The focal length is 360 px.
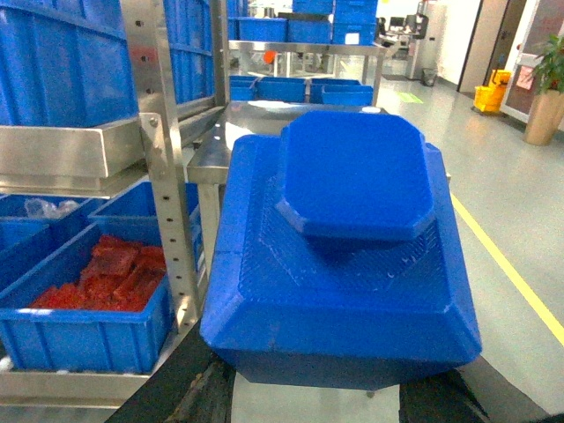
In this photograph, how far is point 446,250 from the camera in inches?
2.64

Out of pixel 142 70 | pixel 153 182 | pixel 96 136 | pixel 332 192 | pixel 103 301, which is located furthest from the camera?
pixel 103 301

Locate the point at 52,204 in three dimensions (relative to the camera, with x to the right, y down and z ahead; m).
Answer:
(-0.952, -0.064, 1.428)

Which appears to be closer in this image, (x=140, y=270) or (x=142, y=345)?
(x=142, y=345)

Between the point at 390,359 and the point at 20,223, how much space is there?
1345 mm

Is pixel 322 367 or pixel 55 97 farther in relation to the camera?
pixel 55 97

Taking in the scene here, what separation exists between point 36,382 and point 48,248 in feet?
1.613

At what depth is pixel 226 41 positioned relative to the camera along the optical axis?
1129mm

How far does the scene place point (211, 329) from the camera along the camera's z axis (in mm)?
65

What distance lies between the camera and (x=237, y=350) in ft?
0.213

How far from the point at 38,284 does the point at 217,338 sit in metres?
1.021

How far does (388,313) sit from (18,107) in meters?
0.593

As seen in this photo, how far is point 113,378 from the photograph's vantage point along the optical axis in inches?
30.46

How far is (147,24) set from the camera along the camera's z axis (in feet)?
1.748

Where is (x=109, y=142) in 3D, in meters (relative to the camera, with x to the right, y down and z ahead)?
(-0.257, -0.113, 0.508)

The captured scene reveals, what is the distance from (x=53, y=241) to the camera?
1152 millimetres

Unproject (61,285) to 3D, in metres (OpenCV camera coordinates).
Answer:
(-0.614, 0.173, 0.956)

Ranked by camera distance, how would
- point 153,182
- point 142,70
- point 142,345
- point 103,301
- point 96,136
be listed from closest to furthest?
point 96,136
point 142,70
point 153,182
point 142,345
point 103,301

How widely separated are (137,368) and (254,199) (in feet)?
2.800

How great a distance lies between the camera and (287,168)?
6.1 centimetres

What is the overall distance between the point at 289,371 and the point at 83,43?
68.6 centimetres

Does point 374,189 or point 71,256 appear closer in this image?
point 374,189

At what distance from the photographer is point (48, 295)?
2.884ft
